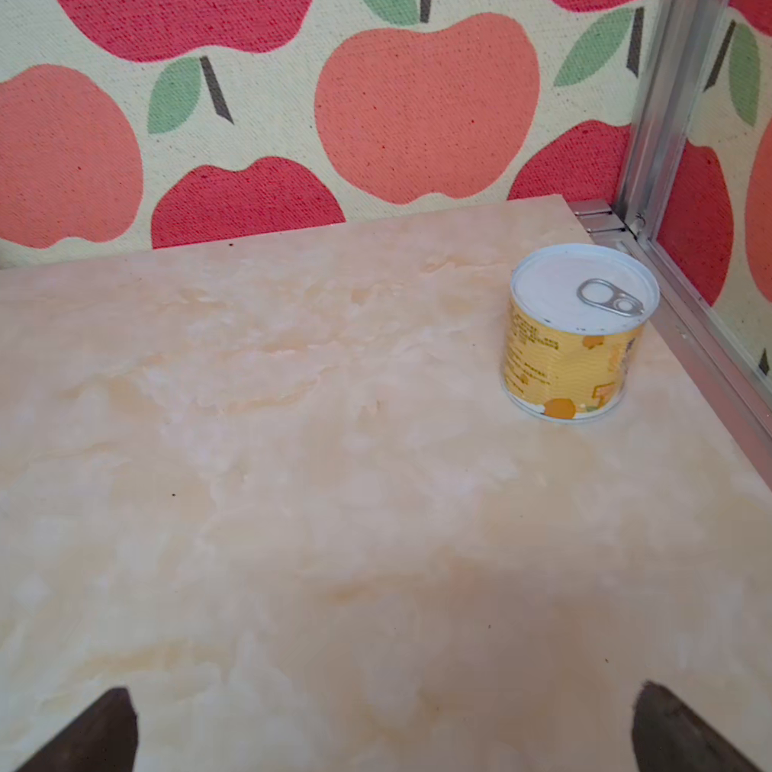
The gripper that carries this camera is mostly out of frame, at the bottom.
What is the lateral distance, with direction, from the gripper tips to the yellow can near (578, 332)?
right 0.097 m
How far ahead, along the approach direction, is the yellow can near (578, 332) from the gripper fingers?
0.187 m
